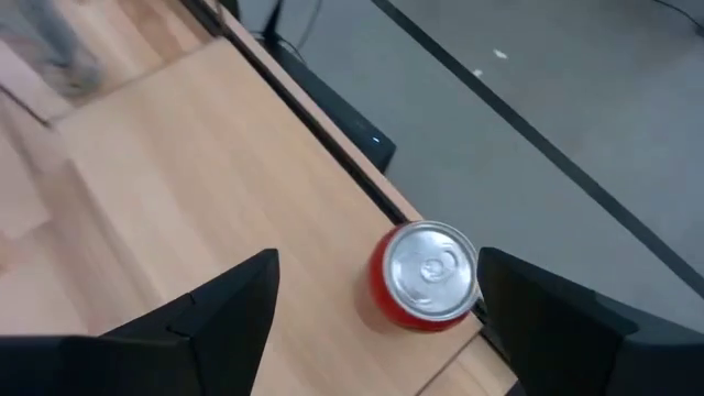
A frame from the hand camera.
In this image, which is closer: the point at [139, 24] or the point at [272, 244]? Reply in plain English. The closer one is the point at [272, 244].
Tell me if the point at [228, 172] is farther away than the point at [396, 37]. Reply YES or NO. NO
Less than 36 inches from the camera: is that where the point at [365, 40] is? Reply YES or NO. NO
